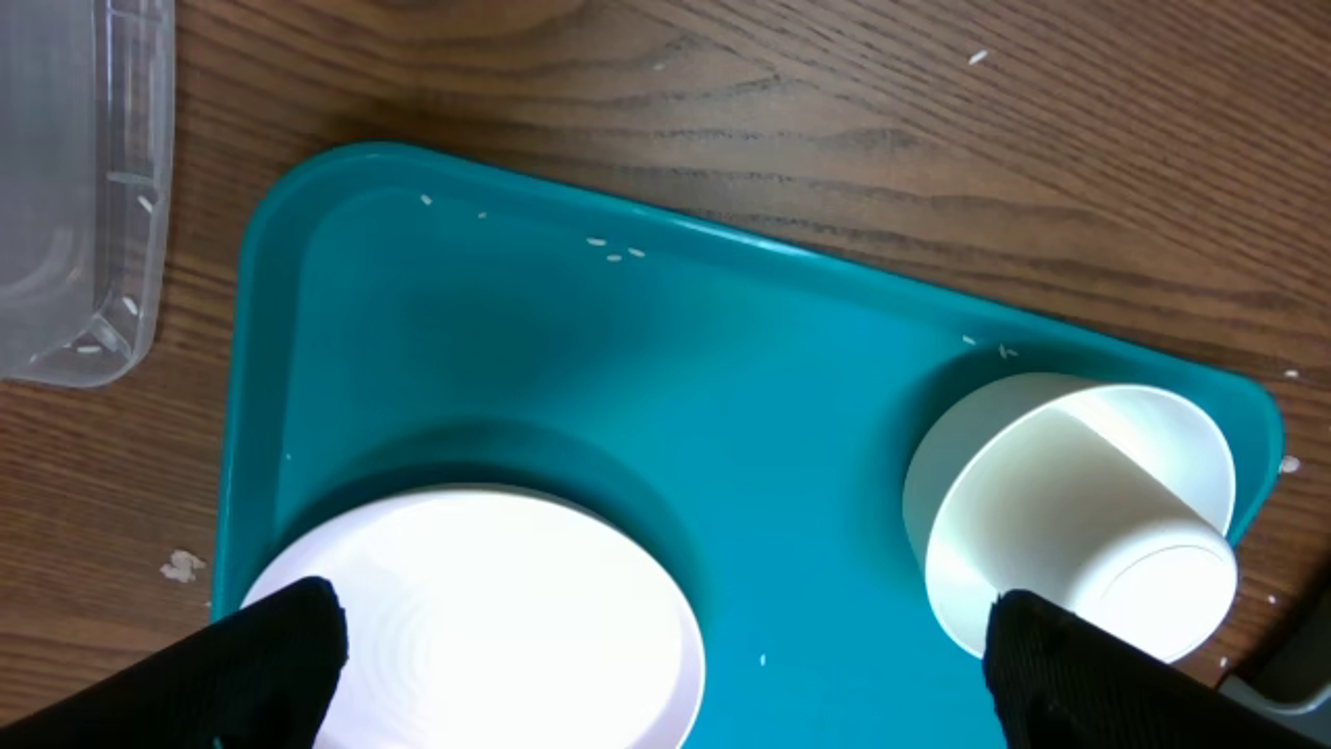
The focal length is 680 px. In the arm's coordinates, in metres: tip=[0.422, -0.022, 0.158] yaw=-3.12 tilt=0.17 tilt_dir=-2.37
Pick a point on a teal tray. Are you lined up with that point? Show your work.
Teal tray: pixel (703, 385)
Going straight down, the gripper lands at: (610, 320)
Error right in the image ≈ 0.034 m
Error up in the image ≈ -0.027 m
Image right, in the arm's axes = (cos(yaw), sin(yaw)) = (cos(-3.12), sin(-3.12)) = (-1.000, -0.022)
Image up, in the arm's axes = (-sin(yaw), cos(yaw)) = (0.022, -1.000)
Move = error right × image right + error up × image up = 0.034 × (-1.000, -0.022) + (-0.027) × (0.022, -1.000) = (-0.035, 0.026) m
New position = tip + move = (0.422, -0.022) + (-0.035, 0.026) = (0.387, 0.004) m
Length of the move = √((-0.035)² + 0.026²) = 0.044 m
Lined up (within 0.02 m)? 0.044 ≥ 0.02, so no
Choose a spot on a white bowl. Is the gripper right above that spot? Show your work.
White bowl: pixel (525, 635)
Going straight down, the gripper lands at: (610, 320)
Error right in the image ≈ -0.039 m
Error up in the image ≈ -0.137 m
Image right, in the arm's axes = (cos(yaw), sin(yaw)) = (cos(-3.12), sin(-3.12)) = (-1.000, -0.022)
Image up, in the arm's axes = (-sin(yaw), cos(yaw)) = (0.022, -1.000)
Move = error right × image right + error up × image up = -0.039 × (-1.000, -0.022) + (-0.137) × (0.022, -1.000) = (0.036, 0.138) m
New position = tip + move = (0.422, -0.022) + (0.036, 0.138) = (0.458, 0.116) m
Length of the move = √(0.036² + 0.138²) = 0.143 m
Lined up (within 0.02 m)? 0.143 ≥ 0.02, so no
